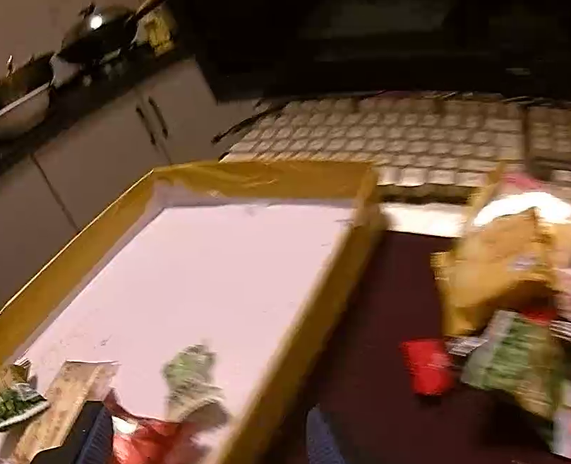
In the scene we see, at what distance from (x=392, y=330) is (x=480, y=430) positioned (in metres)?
0.080

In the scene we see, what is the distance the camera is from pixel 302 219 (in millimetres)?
343

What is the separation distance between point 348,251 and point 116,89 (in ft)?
3.533

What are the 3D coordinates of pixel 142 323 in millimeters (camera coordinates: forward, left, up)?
(289, 99, -63)

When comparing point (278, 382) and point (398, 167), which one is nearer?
point (278, 382)

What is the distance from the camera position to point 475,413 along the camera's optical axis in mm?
184

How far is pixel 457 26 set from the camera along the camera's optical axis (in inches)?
13.59

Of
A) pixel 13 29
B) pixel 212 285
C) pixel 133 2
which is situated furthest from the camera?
pixel 133 2

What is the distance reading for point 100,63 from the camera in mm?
1312

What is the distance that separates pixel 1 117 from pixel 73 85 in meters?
0.385

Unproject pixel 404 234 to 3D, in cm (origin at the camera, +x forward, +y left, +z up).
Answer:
(31.2, -8.7, 0.0)

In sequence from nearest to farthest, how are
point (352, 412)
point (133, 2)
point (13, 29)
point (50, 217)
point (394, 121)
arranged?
1. point (352, 412)
2. point (394, 121)
3. point (50, 217)
4. point (13, 29)
5. point (133, 2)

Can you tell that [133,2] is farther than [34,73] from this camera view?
Yes

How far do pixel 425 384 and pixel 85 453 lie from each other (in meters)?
0.163

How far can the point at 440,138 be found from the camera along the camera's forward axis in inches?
13.76

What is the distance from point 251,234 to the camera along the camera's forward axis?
1.132 ft

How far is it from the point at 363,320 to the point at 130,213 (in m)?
0.239

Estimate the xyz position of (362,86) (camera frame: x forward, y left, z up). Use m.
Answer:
(0.433, -0.083, 0.150)

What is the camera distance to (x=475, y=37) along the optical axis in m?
0.344

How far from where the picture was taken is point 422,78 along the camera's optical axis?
39.8 cm

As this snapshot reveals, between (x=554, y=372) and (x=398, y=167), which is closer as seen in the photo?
(x=554, y=372)

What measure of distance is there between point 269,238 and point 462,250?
5.91 inches

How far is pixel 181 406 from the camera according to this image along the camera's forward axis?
0.202 m
